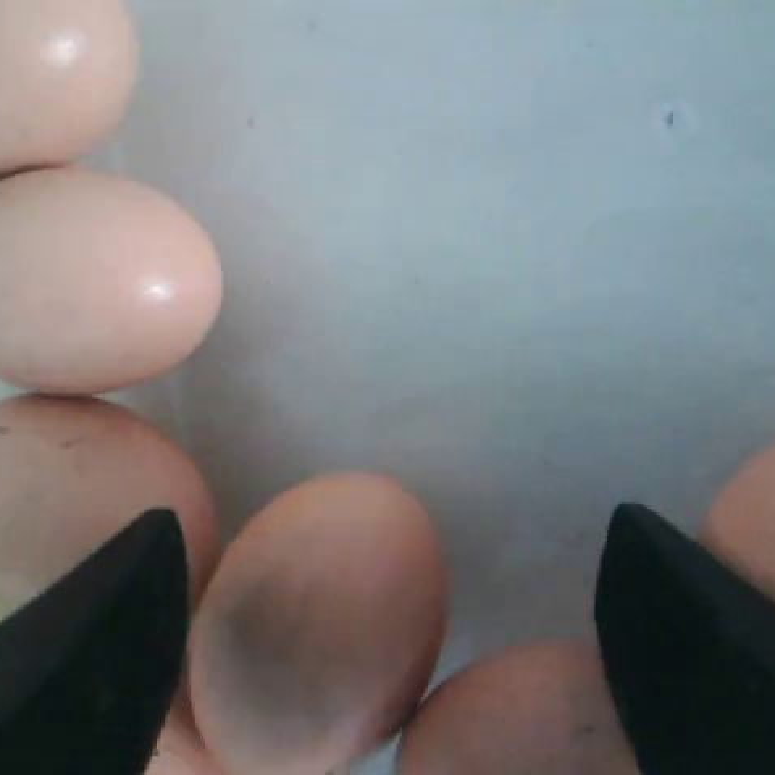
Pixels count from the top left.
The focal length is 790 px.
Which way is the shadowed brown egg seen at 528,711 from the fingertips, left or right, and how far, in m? It's 0.02 m right.
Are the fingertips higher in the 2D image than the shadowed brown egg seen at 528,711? Yes.
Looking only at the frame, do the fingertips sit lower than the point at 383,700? No.
